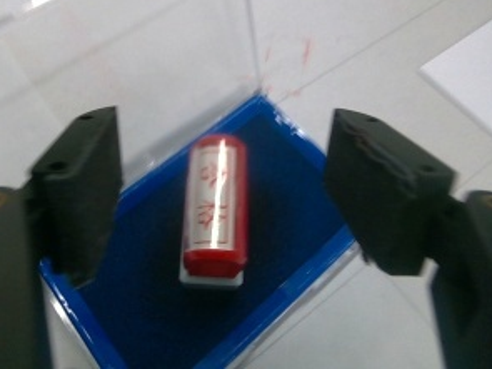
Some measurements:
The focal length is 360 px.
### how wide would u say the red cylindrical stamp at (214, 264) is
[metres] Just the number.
0.023

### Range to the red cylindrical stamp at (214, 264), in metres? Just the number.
0.134

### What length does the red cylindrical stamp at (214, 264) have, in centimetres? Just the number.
6.0

